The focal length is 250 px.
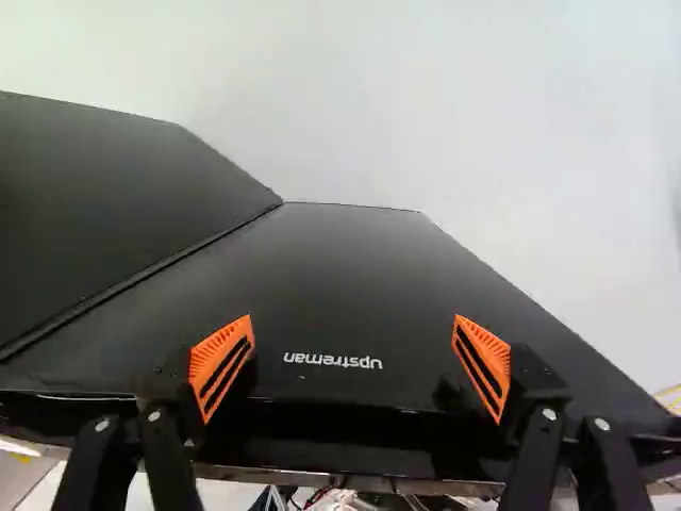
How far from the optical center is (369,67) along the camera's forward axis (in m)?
0.729

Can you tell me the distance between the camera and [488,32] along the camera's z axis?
0.692 m

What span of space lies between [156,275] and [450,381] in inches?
12.84

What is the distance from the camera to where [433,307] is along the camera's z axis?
0.879 ft

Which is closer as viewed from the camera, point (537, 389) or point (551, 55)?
point (537, 389)

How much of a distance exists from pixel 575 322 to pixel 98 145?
1543mm

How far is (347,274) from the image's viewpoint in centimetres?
33.1

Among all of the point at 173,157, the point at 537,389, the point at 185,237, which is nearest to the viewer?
the point at 537,389

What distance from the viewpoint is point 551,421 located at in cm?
10.0

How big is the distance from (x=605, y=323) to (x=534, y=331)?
1.154 metres

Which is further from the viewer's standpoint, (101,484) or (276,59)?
(276,59)

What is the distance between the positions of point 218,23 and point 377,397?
1.016 meters

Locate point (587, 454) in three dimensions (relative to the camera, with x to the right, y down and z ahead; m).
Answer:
(0.094, 0.074, 0.097)

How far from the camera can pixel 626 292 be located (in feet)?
3.193

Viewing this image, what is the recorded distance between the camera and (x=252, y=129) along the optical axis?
79.8 cm

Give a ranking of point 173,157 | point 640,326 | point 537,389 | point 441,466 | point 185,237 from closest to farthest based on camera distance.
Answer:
point 537,389
point 441,466
point 185,237
point 173,157
point 640,326

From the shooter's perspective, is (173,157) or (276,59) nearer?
(173,157)

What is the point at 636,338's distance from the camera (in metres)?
1.043

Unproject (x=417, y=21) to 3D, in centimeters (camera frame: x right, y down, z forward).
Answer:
(18.3, -68.2, 68.6)

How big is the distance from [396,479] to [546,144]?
40.08 inches

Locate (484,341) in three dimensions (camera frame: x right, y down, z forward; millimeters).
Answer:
(76, 42, 145)

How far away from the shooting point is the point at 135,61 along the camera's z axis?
0.728 meters

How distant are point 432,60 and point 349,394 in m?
0.909
